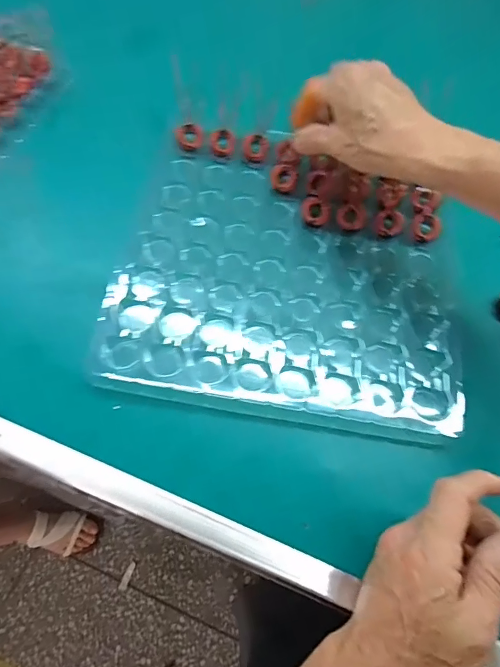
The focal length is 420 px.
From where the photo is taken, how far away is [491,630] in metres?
0.214

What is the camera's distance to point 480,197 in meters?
0.278

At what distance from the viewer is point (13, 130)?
0.422m

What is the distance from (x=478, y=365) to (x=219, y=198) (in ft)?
0.914

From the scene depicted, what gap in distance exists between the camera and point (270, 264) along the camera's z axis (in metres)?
0.377

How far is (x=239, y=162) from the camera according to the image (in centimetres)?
41.9

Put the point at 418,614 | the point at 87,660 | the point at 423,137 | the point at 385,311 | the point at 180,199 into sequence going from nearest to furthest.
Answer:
the point at 418,614
the point at 423,137
the point at 385,311
the point at 180,199
the point at 87,660

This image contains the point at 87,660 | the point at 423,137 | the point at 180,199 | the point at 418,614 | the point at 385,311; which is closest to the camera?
the point at 418,614

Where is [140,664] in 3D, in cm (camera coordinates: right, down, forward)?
(-21.6, 65.3, 83.0)

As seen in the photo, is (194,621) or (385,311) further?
(194,621)

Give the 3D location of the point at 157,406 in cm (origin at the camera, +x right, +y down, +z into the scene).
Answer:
(-7.1, 5.6, 32.2)

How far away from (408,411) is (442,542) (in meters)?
0.108

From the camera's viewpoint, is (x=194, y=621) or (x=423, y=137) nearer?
(x=423, y=137)

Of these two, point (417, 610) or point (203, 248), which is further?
point (203, 248)

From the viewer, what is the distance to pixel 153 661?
32.83 inches

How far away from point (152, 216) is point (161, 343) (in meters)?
0.134

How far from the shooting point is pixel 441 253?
0.384m

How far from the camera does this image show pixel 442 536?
0.737 ft

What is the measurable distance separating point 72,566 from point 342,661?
0.843 m

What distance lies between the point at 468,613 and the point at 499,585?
2.4 centimetres

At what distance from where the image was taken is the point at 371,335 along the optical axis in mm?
344

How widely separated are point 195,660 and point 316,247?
876 mm

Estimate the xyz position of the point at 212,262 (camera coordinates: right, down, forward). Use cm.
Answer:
(-3.3, -6.3, 37.1)
